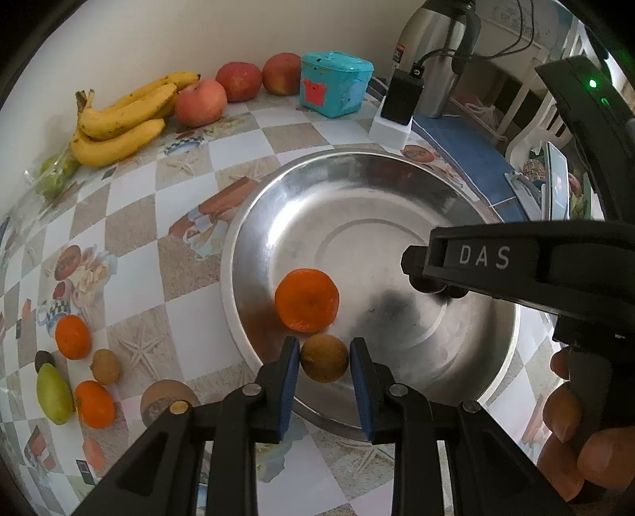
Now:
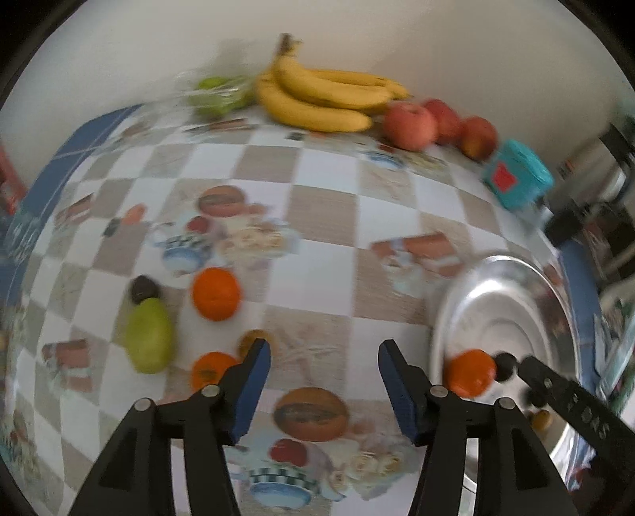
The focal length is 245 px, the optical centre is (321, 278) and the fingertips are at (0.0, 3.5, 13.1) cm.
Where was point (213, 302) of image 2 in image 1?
[66, 344]
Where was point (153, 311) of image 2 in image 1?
[45, 373]
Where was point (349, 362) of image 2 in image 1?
[176, 345]
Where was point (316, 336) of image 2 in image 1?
[145, 334]
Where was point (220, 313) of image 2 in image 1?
[77, 351]
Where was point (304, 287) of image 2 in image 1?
[127, 298]
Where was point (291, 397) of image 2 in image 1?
[146, 399]
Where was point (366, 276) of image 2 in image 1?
[169, 260]
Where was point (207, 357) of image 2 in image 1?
[77, 389]
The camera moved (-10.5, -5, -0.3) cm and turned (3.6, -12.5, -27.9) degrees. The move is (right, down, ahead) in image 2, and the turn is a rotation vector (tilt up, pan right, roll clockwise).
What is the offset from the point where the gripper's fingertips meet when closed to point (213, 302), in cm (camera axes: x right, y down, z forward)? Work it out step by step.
Match in image 1: (66, 344)
Lens distortion: too large to triangulate
Depth ≈ 15.1 cm
Right of the camera ≈ -7.2 cm
Down from the camera ≈ 1.6 cm
Offset = (right, down, depth) − fingertips = (-7.2, 1.6, 15.1) − (0.0, 3.5, 13.1) = (-7.2, -1.9, 2.0) cm
Is that point where the fingertips would close? no
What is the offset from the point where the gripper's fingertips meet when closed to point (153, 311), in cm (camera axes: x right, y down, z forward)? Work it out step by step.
Match in image 1: (45, 373)
Lens distortion: too large to triangulate
Depth ≈ 13.8 cm
Right of the camera ≈ -11.6 cm
Down from the camera ≈ 2.2 cm
Offset = (right, down, depth) − fingertips = (-11.6, 2.2, 13.8) − (0.0, 3.5, 13.1) = (-11.6, -1.3, 0.7) cm
Is that point where the fingertips would close? no
